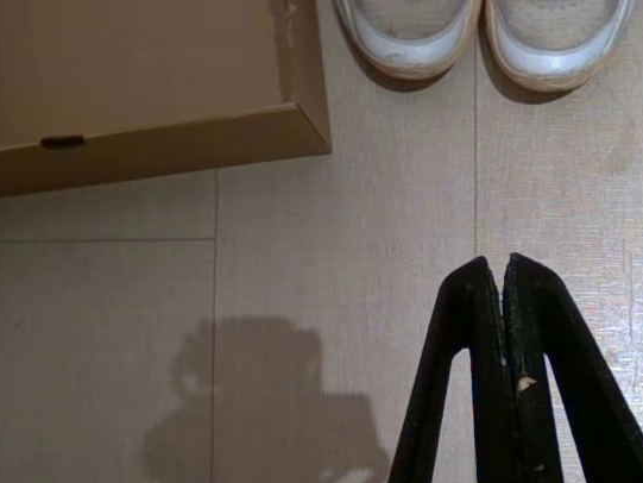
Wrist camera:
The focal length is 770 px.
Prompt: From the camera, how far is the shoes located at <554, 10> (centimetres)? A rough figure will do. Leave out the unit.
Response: 54

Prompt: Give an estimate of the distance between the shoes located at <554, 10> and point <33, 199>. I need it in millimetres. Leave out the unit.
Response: 433

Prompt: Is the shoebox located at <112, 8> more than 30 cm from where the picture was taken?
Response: yes

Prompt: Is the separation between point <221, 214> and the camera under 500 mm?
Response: no

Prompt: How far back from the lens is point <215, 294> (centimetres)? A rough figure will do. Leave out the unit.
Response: 62

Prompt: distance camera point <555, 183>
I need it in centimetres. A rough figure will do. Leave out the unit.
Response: 58

